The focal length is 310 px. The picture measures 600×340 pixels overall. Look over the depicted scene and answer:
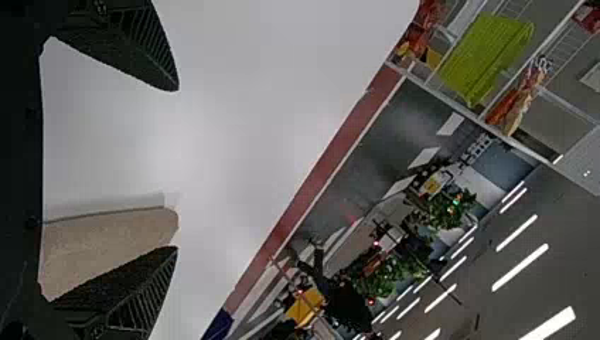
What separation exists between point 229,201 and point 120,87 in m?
0.295

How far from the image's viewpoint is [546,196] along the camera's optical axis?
728.9cm

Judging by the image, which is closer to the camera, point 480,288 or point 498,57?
point 498,57

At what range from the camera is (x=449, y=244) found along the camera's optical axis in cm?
905.4

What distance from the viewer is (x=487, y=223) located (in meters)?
8.950

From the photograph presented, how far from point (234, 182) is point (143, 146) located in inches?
7.34

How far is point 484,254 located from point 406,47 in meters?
7.819

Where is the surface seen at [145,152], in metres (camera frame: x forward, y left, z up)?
(0.331, 0.168, 0.018)

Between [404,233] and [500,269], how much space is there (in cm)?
308.1

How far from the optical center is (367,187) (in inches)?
194.41

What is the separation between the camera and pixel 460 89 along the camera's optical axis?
4.324 ft

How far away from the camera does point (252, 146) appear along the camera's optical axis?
0.464 metres

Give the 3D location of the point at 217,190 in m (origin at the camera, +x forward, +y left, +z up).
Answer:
(0.480, 0.130, -0.034)

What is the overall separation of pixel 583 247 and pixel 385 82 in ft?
12.419

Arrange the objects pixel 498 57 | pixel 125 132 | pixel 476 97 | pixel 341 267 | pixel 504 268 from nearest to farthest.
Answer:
1. pixel 125 132
2. pixel 498 57
3. pixel 476 97
4. pixel 504 268
5. pixel 341 267

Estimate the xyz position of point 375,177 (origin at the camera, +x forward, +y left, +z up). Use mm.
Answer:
(4901, -1205, -145)

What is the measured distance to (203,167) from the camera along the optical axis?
0.417 meters

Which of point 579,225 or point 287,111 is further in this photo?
point 579,225

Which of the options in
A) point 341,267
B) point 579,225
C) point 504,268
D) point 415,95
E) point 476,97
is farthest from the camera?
point 341,267

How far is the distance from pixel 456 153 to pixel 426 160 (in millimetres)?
2616

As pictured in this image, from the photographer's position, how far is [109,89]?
10.24 inches

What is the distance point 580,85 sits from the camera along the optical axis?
1.608 m
